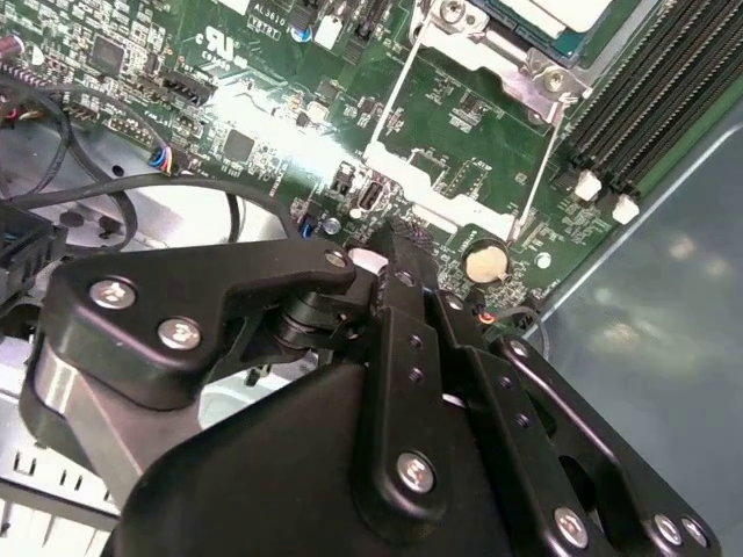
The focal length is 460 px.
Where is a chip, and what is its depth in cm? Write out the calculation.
Pixel: (107, 55)
Endpoints: (92, 51), (122, 61)
Apparent size = sqrt((122 - 92)^2 + (61 - 51)^2) = 32 px
Actual size: about 1.2 cm
Depth = focal length * actual size / apparent size = 460 * 1.2 / 32 = 17.2 cm
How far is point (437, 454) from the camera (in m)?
0.068
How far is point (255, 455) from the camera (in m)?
0.061
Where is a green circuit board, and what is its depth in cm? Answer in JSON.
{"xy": [293, 110], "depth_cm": 18.6}
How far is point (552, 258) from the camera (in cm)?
21.8
